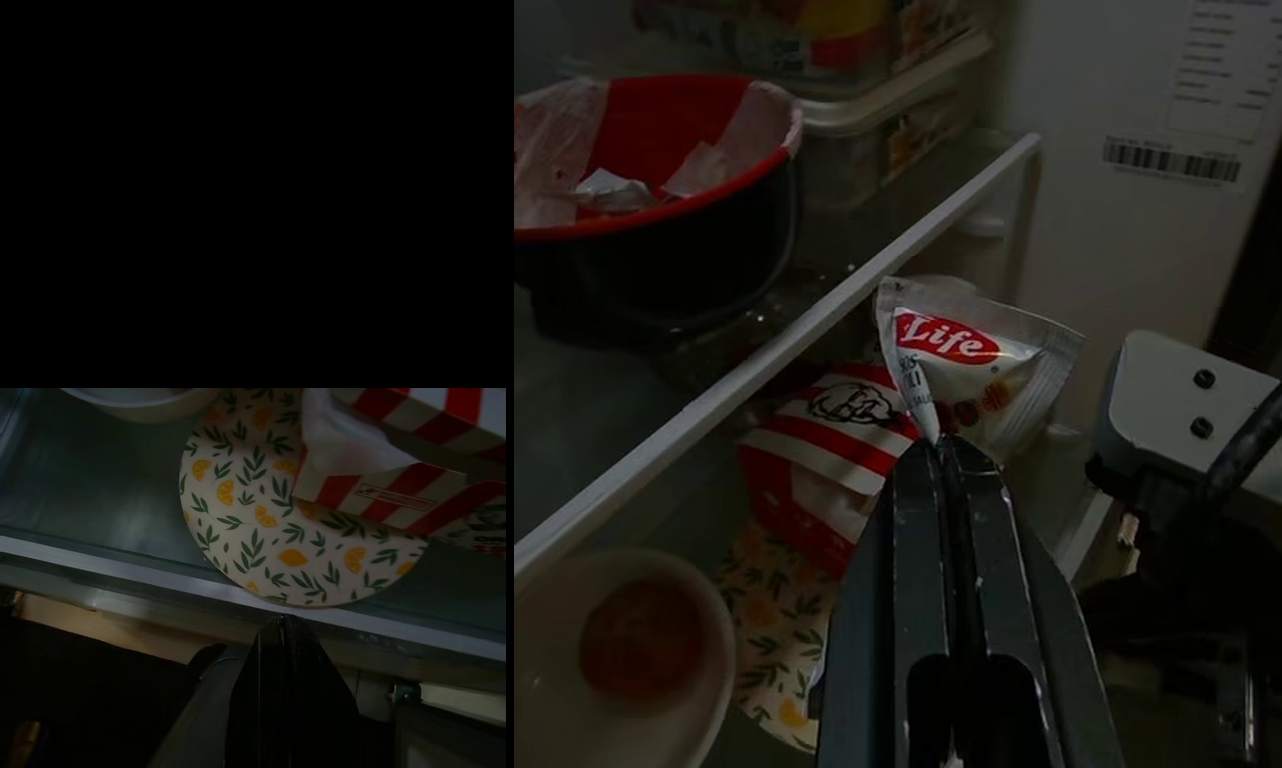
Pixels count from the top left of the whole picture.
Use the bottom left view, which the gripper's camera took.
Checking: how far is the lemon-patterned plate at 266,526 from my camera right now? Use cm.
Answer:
Maybe 18.3 centimeters.
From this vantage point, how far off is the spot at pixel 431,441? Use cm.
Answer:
Maybe 11.6 centimeters.
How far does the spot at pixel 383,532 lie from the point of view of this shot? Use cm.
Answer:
Around 17.6 centimeters.
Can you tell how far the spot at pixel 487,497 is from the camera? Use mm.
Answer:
About 126 millimeters.
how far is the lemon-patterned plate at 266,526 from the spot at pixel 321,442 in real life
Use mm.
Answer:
Looks like 65 millimeters.
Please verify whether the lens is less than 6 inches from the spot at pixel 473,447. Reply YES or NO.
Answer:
YES
